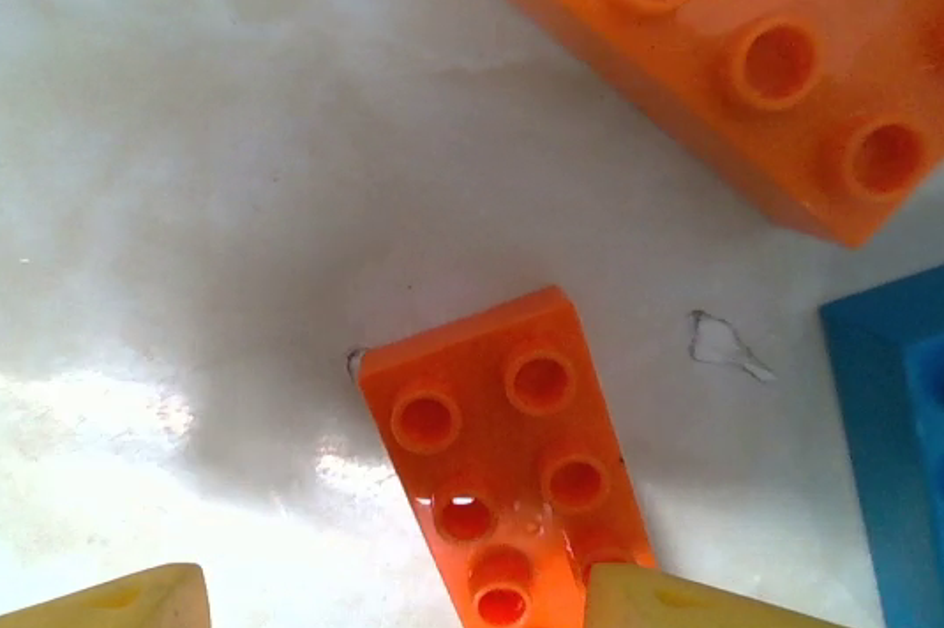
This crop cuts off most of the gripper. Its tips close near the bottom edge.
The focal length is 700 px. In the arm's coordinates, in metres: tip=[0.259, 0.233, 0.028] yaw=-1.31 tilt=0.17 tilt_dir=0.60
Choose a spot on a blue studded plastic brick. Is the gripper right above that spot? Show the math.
Blue studded plastic brick: pixel (893, 332)
Where the gripper would land: (404, 514)
Error right in the image ≈ 0.062 m
Error up in the image ≈ 0.036 m
Image right, in the arm's axes = (cos(yaw), sin(yaw)) = (cos(-1.31), sin(-1.31)) = (0.258, -0.966)
Image up, in the arm's axes = (-sin(yaw), cos(yaw)) = (0.966, 0.258)
Move = error right · image right + error up · image up = 0.062 · (0.258, -0.966) + 0.036 · (0.966, 0.258) = (0.051, -0.051) m
Goal = tip + move = (0.259, 0.233) + (0.051, -0.051) = (0.310, 0.182) m
Length of the move = √(0.051² + (-0.051)²) = 0.072 m
Lined up (within 0.02 m)? 0.072 ≥ 0.02, so no
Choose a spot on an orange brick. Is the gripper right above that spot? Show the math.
Orange brick: pixel (486, 403)
Where the gripper would land: (404, 514)
Error right in the image ≈ 0.012 m
Error up in the image ≈ 0.025 m
Image right, in the arm's axes = (cos(yaw), sin(yaw)) = (cos(-1.31), sin(-1.31)) = (0.258, -0.966)
Image up, in the arm's axes = (-sin(yaw), cos(yaw)) = (0.966, 0.258)
Move = error right · image right + error up · image up = 0.012 · (0.258, -0.966) + 0.025 · (0.966, 0.258) = (0.027, -0.005) m
Goal = tip + move = (0.259, 0.233) + (0.027, -0.005) = (0.286, 0.228) m
Length of the move = √(0.027² + (-0.005)²) = 0.027 m
Lined up (within 0.02 m)? 0.027 ≥ 0.02, so no
